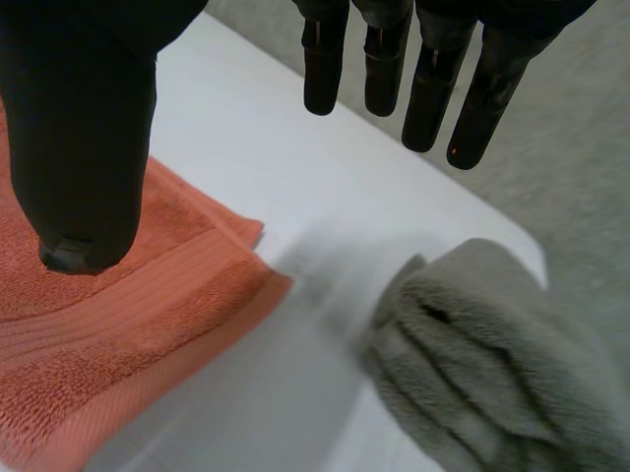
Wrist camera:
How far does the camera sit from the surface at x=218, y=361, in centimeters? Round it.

22 centimeters from the camera.

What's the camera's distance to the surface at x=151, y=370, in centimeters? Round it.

19 centimeters, roughly.

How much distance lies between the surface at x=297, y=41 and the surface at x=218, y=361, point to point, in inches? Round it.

Just about 22 inches.

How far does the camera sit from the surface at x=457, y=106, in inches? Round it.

22 inches from the camera.

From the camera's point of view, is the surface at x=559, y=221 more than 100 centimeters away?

no

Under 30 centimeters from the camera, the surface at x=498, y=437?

yes

